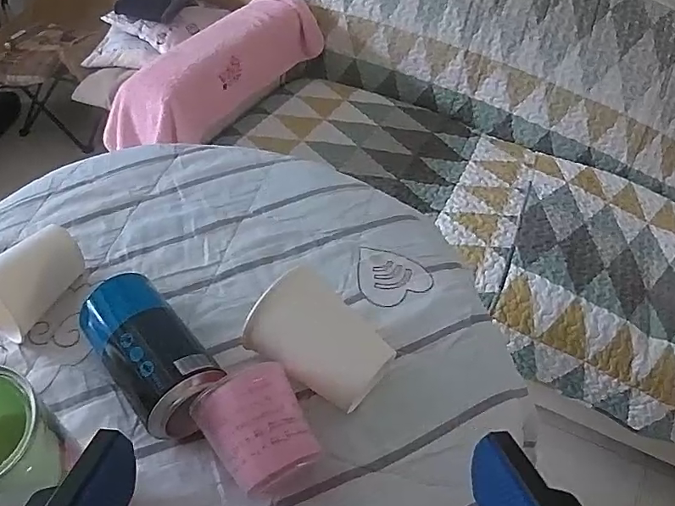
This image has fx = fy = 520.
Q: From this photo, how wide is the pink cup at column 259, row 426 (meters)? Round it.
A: Probably around 0.06 meters.
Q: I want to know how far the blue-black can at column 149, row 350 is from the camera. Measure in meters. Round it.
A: 0.32 meters.
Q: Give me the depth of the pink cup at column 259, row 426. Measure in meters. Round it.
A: The camera is 0.30 meters from the pink cup at column 259, row 426.
